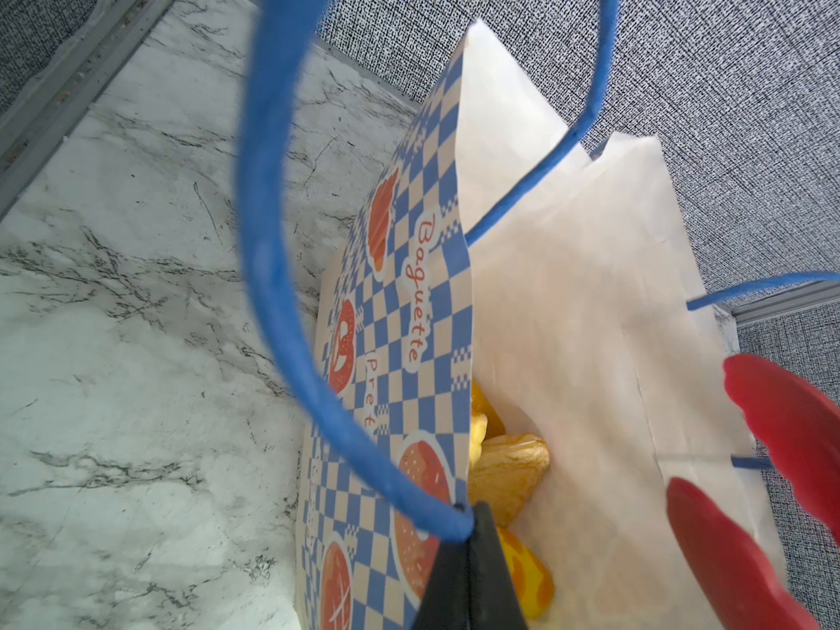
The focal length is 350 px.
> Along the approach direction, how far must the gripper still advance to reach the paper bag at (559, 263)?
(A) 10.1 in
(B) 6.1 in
B
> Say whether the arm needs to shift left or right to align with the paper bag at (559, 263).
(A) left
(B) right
B
